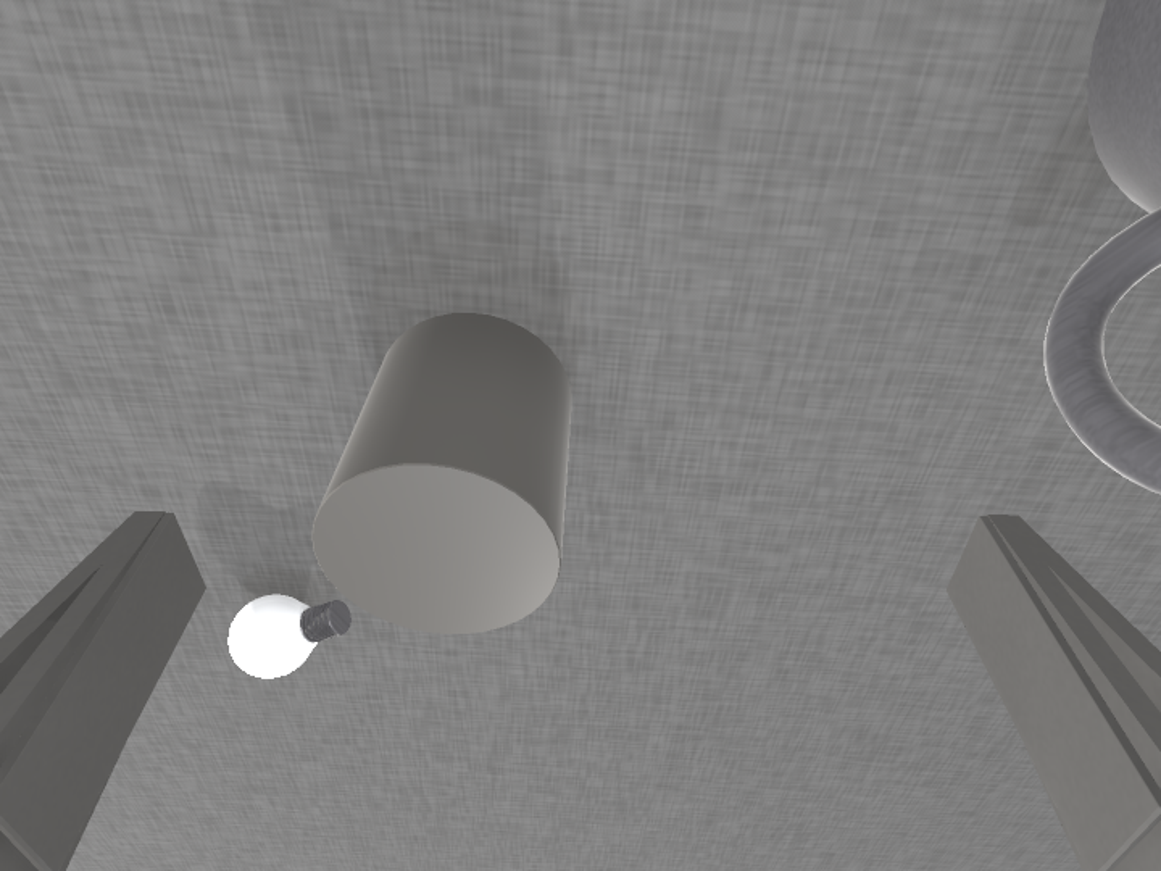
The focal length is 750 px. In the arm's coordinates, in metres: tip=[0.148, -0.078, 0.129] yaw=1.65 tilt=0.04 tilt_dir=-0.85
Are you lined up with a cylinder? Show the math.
Cylinder: pixel (452, 479)
Where the gripper would land: (592, 197)
Error right in the image ≈ -0.026 m
Error up in the image ≈ -0.034 m
Image right, in the arm's axes = (cos(yaw), sin(yaw)) = (cos(1.65), sin(1.65)) = (-0.079, 0.997)
Image up, in the arm's axes = (-sin(yaw), cos(yaw)) = (-0.997, -0.079)
Move = error right * image right + error up * image up = -0.026 * (-0.079, 0.997) + (-0.034) * (-0.997, -0.079) = (0.036, -0.023) m
Target = tip + move = (0.148, -0.078) + (0.036, -0.023) = (0.184, -0.101) m
Distance to move = sqrt(0.036^2 + (-0.023)^2) = 0.043 m
Lined up (within 0.02 m)? 0.043 >= 0.02, so no
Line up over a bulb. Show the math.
Bulb: pixel (282, 633)
Where the gripper would land: (592, 197)
Error right in the image ≈ -0.098 m
Error up in the image ≈ -0.138 m
Image right, in the arm's axes = (cos(yaw), sin(yaw)) = (cos(1.65), sin(1.65)) = (-0.079, 0.997)
Image up, in the arm's axes = (-sin(yaw), cos(yaw)) = (-0.997, -0.079)
Move = error right * image right + error up * image up = -0.098 * (-0.079, 0.997) + (-0.138) * (-0.997, -0.079) = (0.145, -0.087) m
Target = tip + move = (0.148, -0.078) + (0.145, -0.087) = (0.293, -0.165) m
Distance to move = sqrt(0.145^2 + (-0.087)^2) = 0.169 m
Lined up before the move (within 0.02 m)? 0.169 >= 0.02, so no
